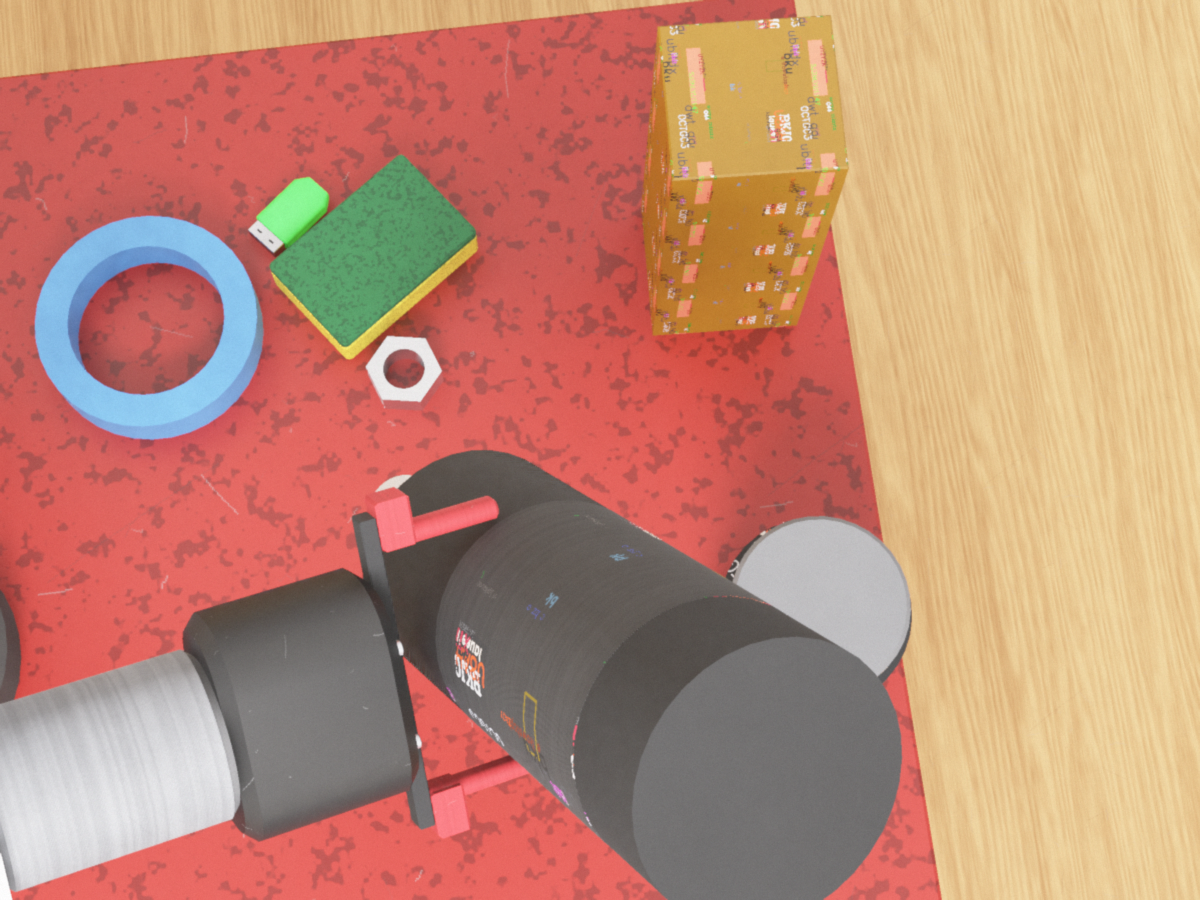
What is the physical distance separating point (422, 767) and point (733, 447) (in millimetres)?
364

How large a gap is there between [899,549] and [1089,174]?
418 millimetres

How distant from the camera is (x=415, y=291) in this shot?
106.1 centimetres

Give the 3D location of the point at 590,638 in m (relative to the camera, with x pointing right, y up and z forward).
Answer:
(-0.003, -0.056, 0.645)

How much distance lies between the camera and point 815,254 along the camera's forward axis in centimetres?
97.7

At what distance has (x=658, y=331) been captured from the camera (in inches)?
42.12

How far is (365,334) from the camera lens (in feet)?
3.462

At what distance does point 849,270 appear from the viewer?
204.9 cm

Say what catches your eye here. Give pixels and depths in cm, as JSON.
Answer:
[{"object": "box", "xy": [740, 171], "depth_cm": 87.7}, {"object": "plug", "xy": [290, 215], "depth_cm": 107.8}]

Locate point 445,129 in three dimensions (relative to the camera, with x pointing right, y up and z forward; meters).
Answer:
(-0.079, 0.164, 1.103)

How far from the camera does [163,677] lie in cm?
68.7

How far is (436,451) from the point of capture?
106.0 centimetres

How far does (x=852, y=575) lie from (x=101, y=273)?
40.7 centimetres

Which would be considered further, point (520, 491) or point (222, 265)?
point (222, 265)

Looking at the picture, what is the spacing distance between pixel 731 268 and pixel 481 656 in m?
0.340

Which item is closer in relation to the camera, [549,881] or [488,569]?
[488,569]

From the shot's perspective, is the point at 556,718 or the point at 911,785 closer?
the point at 556,718

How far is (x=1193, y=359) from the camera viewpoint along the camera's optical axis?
6.666 ft
